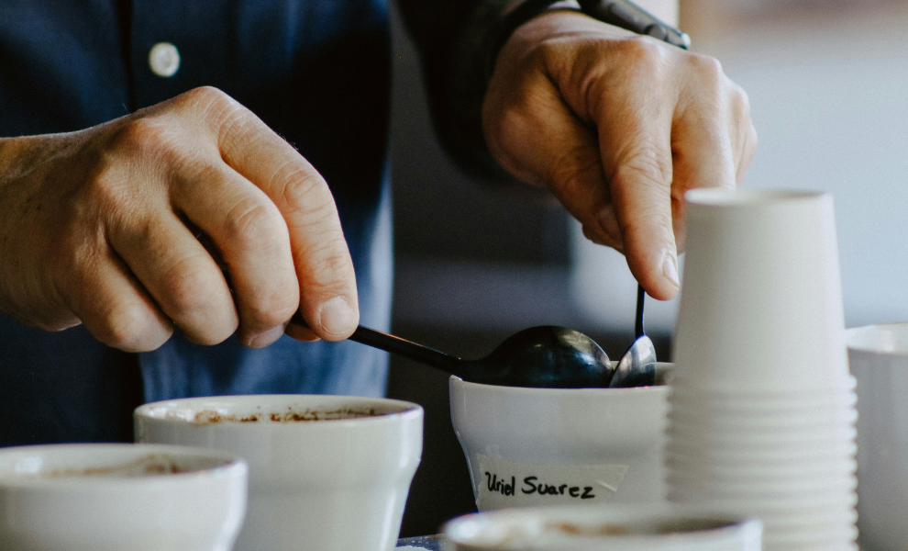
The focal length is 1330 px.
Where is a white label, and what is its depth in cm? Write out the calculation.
Pixel: (544, 483)
Opposite edges: (478, 483), (623, 479)
Span in the image = sqrt((623 - 478)^2 + (483 - 479)^2) = 145 px
Actual span ≈ 4.8 cm
Depth = focal length * actual span / span in the image = 1330 * 4.8 / 145 = 44.0 cm
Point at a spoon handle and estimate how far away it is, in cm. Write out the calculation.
Pixel: (401, 347)
Opposite edges: (294, 314), (463, 367)
Span in the image = sqrt((463 - 294)^2 + (367 - 314)^2) = 177 px
Actual span ≈ 6.7 cm
Depth = focal length * actual span / span in the image = 1330 * 6.7 / 177 = 50.3 cm
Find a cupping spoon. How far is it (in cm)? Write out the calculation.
Pixel: (512, 359)
Opposite edges: (292, 320), (611, 367)
Span in the image = sqrt((611 - 292)^2 + (367 - 320)^2) = 322 px
Actual span ≈ 11.5 cm
Depth = focal length * actual span / span in the image = 1330 * 11.5 / 322 = 47.5 cm
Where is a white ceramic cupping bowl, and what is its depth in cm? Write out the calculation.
Pixel: (560, 443)
Opposite edges: (458, 437), (661, 450)
Span in the image = sqrt((661 - 458)^2 + (450 - 437)^2) = 203 px
Actual span ≈ 6.7 cm
Depth = focal length * actual span / span in the image = 1330 * 6.7 / 203 = 43.9 cm
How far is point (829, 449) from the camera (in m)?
0.357
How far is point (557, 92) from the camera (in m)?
0.630
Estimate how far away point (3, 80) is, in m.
0.653
